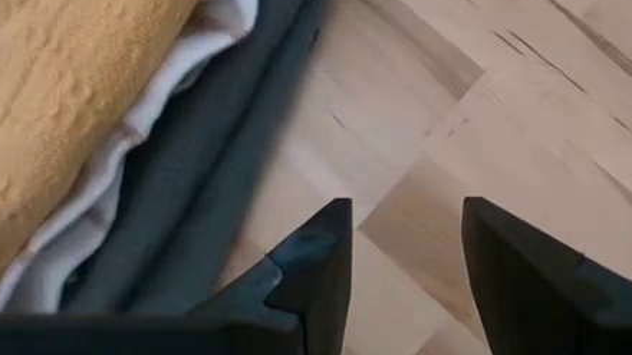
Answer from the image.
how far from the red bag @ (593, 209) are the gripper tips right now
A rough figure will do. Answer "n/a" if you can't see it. n/a
Distance, please: fingertips to the grey cloth @ (239, 131). A rough figure will do. Answer "n/a" if you can't see it. 0.12 metres
